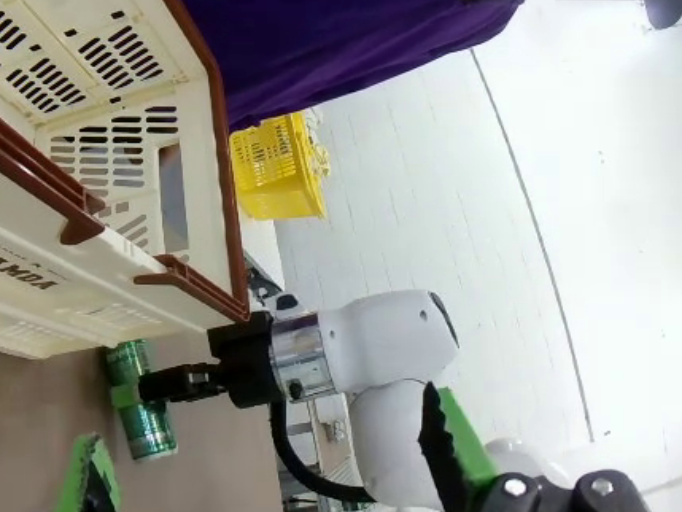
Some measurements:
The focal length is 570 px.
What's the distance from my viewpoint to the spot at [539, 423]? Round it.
Approximately 3.70 m.
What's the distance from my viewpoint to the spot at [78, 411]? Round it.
Approximately 0.48 m.
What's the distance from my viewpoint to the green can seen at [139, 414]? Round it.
Approximately 0.53 m.
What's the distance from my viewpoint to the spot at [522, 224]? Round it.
Approximately 4.06 m.
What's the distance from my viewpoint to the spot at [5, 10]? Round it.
Approximately 0.38 m.
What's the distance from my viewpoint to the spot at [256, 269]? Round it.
Approximately 1.51 m.
